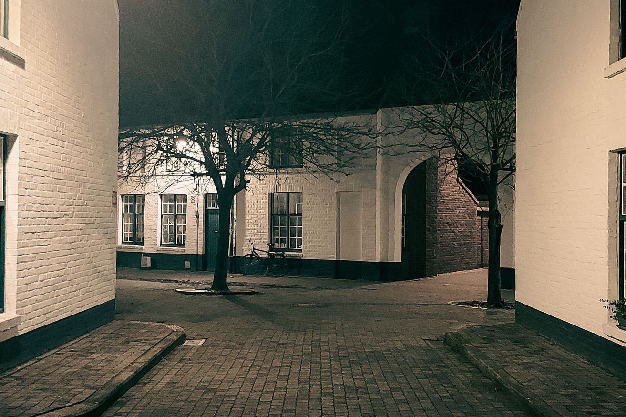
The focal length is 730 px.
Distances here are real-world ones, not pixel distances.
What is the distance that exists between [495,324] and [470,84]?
7.36m

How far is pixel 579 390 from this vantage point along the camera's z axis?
299 inches

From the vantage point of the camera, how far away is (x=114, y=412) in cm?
734

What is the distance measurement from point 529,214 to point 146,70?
447 inches

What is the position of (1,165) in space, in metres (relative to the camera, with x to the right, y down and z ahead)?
(-3.68, -0.52, 8.82)

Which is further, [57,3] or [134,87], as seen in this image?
[134,87]

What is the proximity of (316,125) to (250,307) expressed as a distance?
6.05 m

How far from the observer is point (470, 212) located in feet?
90.7

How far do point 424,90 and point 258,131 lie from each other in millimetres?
5666

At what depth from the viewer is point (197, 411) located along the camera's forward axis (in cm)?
739

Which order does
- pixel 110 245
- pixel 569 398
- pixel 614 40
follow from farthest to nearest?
pixel 110 245
pixel 614 40
pixel 569 398

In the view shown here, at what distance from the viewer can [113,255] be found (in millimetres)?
12784

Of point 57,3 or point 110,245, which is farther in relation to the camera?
point 110,245

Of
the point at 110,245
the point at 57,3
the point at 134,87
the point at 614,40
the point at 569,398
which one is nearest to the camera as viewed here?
the point at 569,398

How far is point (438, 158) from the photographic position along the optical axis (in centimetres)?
2474

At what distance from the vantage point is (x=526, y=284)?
12.2m

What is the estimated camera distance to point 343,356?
10511 millimetres

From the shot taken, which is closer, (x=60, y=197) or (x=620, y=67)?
(x=620, y=67)

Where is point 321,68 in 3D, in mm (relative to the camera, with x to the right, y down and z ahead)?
(244, -3910, 20308)

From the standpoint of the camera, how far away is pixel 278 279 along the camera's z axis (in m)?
24.0

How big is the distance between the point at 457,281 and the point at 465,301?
5.66 meters

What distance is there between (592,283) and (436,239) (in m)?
16.3

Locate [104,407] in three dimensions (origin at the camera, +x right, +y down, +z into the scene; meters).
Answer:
(-2.04, 1.95, 7.39)
